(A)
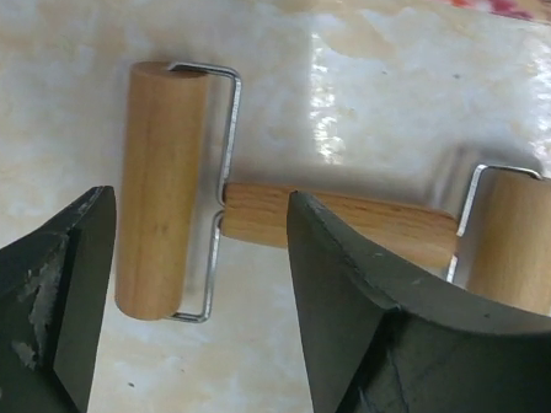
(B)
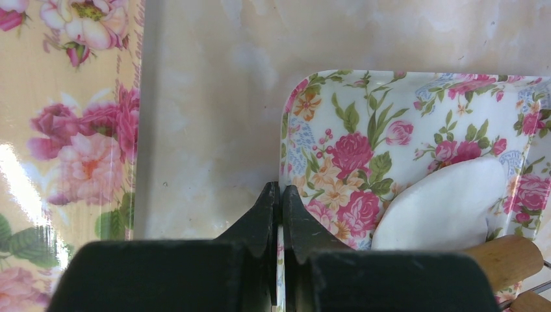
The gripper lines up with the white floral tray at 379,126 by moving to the right.
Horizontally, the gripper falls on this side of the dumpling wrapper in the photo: left
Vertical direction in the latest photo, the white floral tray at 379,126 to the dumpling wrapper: down.
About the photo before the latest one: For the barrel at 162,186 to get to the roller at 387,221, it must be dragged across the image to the right.
